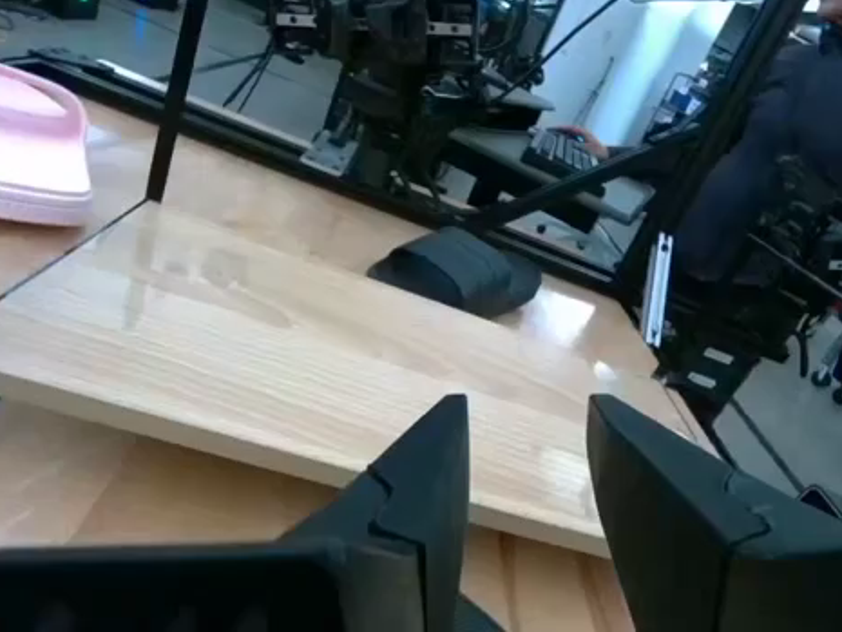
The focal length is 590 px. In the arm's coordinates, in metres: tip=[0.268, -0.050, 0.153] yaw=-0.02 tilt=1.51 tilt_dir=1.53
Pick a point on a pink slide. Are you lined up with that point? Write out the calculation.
Pink slide: at (20, 178)
Spot straight below the gripper: below the image
Gap right in the image ≈ -0.270 m
Gap up in the image ≈ 0.273 m
Image right, in the arm's axes = (cos(yaw), sin(yaw)) = (cos(-0.02), sin(-0.02)) = (1.000, -0.020)
Image up, in the arm's axes = (-sin(yaw), cos(yaw)) = (0.020, 1.000)
Move = gap right * image right + gap up * image up = -0.270 * (1.000, -0.020) + 0.273 * (0.020, 1.000) = (-0.265, 0.278) m
Goal = tip + move = (0.268, -0.050) + (-0.265, 0.278) = (0.003, 0.228) m
Length of the move = sqrt((-0.265)^2 + 0.278^2) = 0.384 m
Lined up (within 0.02 m)? 0.384 >= 0.02, so no
